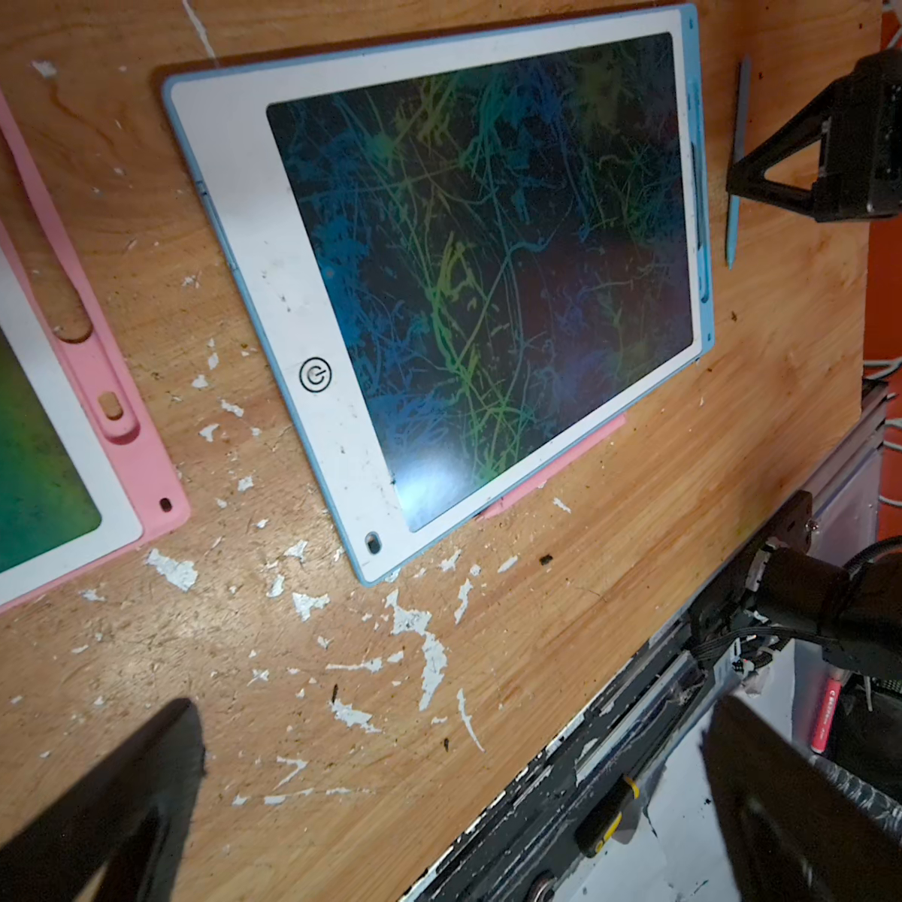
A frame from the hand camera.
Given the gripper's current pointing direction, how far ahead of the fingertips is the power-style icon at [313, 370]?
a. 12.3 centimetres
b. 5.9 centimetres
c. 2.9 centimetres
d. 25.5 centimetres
a.
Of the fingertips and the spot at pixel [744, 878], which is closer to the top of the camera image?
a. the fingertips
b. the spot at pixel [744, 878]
a.
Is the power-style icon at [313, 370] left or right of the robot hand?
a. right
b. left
b.
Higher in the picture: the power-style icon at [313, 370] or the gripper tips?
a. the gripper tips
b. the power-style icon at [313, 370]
b.
